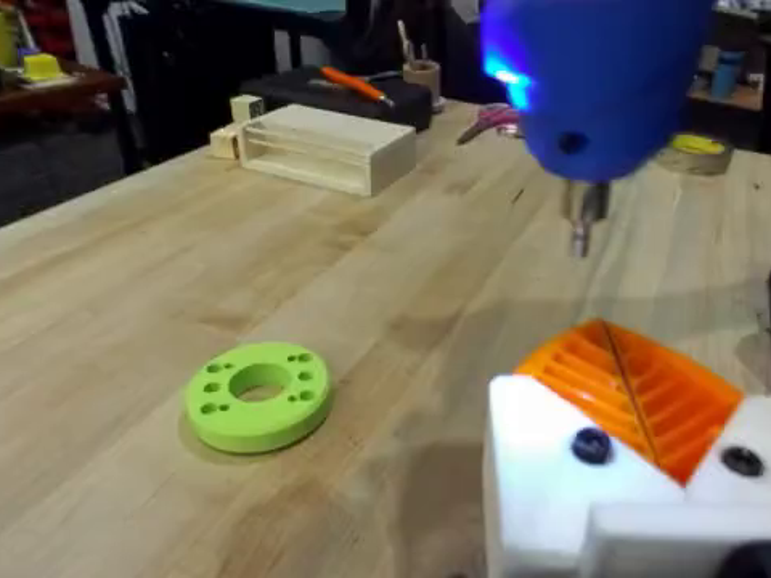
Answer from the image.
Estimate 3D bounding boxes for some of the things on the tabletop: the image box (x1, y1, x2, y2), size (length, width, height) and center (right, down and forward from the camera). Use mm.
- green plastic disc: [185, 344, 331, 454]; [83, 80, 21]; [-78, 72, 388] mm

